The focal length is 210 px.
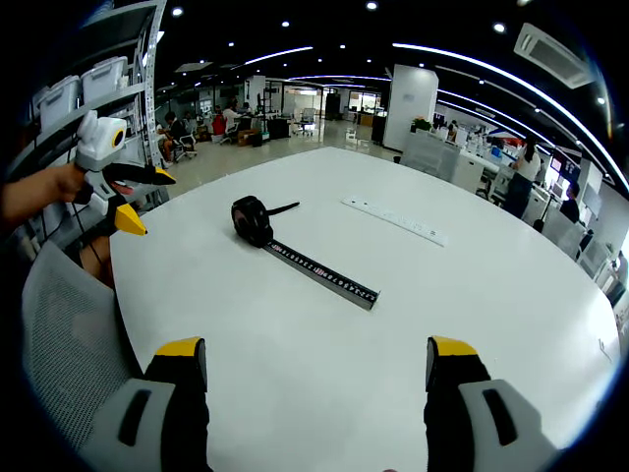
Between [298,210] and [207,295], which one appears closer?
[207,295]

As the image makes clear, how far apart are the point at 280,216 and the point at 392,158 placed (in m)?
4.293

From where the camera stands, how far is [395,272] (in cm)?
35.7

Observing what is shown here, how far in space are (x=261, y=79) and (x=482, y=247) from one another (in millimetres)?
6497

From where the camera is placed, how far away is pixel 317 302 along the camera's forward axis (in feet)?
0.988

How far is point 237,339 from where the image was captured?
0.240 metres

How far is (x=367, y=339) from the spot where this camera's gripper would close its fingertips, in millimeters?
158

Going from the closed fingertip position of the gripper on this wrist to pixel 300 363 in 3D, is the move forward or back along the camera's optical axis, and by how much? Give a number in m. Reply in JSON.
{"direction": "forward", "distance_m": 0.099}

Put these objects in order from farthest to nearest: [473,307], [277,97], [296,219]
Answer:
1. [277,97]
2. [296,219]
3. [473,307]

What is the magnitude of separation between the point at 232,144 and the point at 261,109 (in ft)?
4.227

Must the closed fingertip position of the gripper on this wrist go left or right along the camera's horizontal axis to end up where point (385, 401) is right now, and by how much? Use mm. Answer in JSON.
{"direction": "right", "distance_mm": 76}

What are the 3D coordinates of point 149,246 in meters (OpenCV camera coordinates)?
(-0.396, 0.009, 0.371)

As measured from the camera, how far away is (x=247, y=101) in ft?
15.269

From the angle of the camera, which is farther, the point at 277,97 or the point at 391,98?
the point at 277,97

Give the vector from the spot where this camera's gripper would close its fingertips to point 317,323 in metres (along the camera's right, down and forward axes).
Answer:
(-0.005, 0.050, 0.148)

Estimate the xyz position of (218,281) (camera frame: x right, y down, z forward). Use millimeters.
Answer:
(-167, 66, 317)

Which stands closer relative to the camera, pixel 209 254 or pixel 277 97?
pixel 209 254

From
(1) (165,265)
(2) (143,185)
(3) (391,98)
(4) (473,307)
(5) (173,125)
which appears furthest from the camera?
(3) (391,98)

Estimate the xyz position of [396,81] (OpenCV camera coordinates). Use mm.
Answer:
(2052, -4238, 3941)

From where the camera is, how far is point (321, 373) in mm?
215

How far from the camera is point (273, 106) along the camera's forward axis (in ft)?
16.044

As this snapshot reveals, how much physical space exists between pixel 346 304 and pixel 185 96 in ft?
21.983

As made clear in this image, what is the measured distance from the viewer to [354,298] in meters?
0.301

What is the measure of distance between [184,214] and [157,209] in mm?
139

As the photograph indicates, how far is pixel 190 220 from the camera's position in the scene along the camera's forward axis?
457 mm

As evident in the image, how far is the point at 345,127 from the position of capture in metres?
5.214

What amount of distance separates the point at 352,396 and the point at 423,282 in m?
0.237
